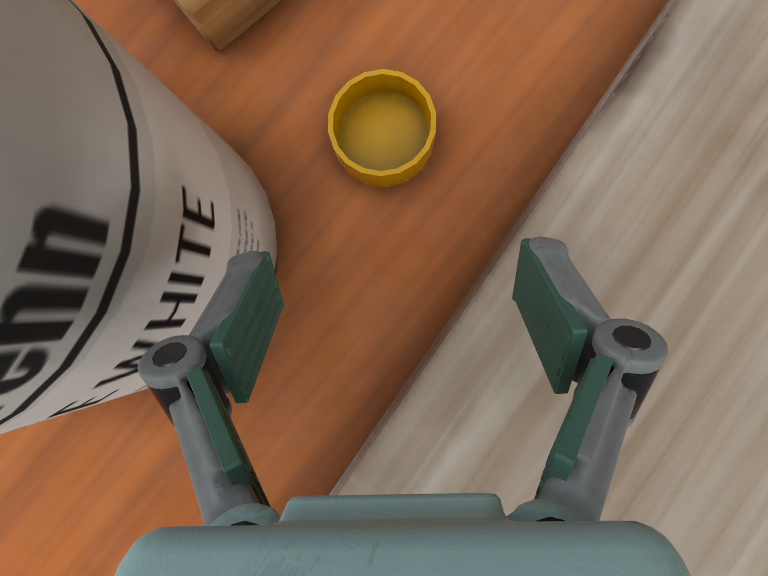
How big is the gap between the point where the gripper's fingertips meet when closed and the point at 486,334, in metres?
0.093

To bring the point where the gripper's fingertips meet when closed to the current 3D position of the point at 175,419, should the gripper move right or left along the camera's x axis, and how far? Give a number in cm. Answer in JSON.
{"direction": "left", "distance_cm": 5.1}

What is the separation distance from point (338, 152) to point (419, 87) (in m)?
0.061

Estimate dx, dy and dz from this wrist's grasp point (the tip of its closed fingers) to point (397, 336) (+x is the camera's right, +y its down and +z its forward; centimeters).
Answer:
(0.5, 3.2, 11.6)

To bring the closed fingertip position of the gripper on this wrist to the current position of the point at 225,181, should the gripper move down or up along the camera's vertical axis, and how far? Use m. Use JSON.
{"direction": "up", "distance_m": 0.047}

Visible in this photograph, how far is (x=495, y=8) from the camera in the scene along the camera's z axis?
26.0 centimetres

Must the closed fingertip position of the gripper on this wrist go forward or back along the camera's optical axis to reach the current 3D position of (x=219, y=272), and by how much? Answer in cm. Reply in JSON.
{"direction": "forward", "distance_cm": 4.3}

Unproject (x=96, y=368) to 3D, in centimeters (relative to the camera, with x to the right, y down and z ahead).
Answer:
(-9.5, 2.7, 13.4)

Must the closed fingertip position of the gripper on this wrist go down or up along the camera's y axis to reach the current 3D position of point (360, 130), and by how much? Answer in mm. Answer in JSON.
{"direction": "up", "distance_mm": 98}

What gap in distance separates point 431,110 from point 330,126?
6.0 centimetres

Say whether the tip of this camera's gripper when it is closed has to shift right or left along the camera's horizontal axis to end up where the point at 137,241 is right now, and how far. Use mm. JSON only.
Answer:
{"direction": "left", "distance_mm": 79}

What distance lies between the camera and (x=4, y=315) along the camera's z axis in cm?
9.0

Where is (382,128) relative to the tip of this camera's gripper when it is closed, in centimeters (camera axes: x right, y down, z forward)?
(-0.5, -9.9, 11.9)

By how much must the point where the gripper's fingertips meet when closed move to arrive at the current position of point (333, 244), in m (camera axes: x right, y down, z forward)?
(-0.036, -0.026, 0.121)

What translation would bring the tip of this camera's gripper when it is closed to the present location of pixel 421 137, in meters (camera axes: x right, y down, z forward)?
(0.020, -0.093, 0.118)

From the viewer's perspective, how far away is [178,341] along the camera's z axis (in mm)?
101

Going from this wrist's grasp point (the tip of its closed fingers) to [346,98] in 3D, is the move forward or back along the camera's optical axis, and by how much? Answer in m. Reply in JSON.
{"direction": "forward", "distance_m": 0.109}

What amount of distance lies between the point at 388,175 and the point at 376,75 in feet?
0.197

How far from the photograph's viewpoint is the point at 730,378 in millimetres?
203

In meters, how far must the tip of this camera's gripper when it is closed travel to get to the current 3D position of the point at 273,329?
0.044
